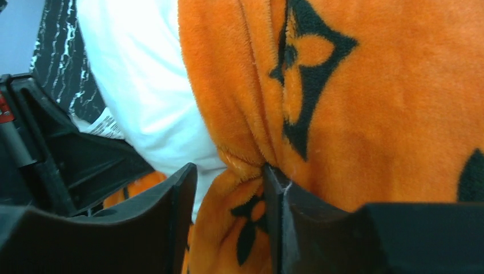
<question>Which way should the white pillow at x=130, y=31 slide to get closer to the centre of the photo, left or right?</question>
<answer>right</answer>
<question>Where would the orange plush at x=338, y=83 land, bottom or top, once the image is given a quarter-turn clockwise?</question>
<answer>bottom</answer>
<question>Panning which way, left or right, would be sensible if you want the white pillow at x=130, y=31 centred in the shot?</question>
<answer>left</answer>
